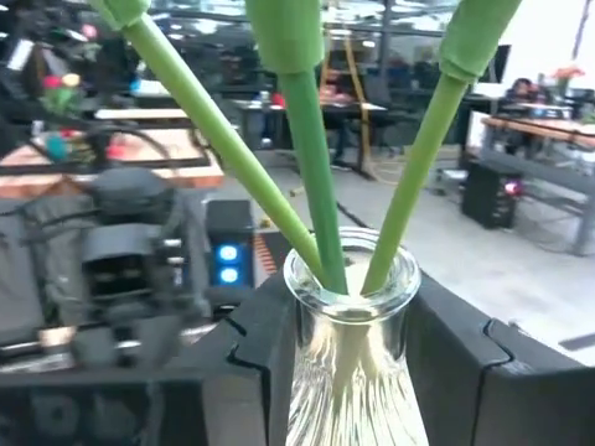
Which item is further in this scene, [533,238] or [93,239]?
[533,238]

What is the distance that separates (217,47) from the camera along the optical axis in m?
4.22

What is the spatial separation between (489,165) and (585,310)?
1398 mm

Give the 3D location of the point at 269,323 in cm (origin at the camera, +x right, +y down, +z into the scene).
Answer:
(-0.5, 1.9, 7.5)

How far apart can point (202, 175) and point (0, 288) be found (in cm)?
86.2

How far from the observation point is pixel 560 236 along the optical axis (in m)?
3.03

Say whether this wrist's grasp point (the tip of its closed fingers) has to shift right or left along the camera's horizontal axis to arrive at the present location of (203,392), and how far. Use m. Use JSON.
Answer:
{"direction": "left", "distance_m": 0.026}

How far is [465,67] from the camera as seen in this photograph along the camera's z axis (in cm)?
7.6

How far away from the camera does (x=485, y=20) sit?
2.73 inches

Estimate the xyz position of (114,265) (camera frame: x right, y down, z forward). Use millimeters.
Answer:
(-128, 30, 290)

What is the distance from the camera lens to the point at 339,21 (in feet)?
14.20

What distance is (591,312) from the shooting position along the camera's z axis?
6.965ft

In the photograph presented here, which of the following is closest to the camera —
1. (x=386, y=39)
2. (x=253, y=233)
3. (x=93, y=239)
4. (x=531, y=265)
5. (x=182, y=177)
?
(x=93, y=239)

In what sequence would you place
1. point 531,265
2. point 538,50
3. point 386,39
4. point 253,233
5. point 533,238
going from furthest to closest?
1. point 386,39
2. point 538,50
3. point 533,238
4. point 531,265
5. point 253,233

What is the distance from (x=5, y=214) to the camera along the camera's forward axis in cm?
131.5

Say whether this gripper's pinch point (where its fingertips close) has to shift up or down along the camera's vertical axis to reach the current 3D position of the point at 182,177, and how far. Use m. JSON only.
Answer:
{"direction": "up", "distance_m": 0.172}

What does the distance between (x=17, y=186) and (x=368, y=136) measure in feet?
11.64

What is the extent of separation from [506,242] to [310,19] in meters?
3.29

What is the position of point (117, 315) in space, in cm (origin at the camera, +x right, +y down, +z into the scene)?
(-13.0, 6.7, 29.9)

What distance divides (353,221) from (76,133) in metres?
2.16

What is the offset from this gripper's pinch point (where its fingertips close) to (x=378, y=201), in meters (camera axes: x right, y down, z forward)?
(0.729, -0.217, 3.552)

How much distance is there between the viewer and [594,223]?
2733mm

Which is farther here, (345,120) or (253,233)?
(345,120)

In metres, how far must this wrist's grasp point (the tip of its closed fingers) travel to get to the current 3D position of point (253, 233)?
1.80

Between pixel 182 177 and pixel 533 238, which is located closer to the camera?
pixel 182 177

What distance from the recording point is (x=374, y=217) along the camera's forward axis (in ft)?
10.88

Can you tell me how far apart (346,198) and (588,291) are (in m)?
2.00
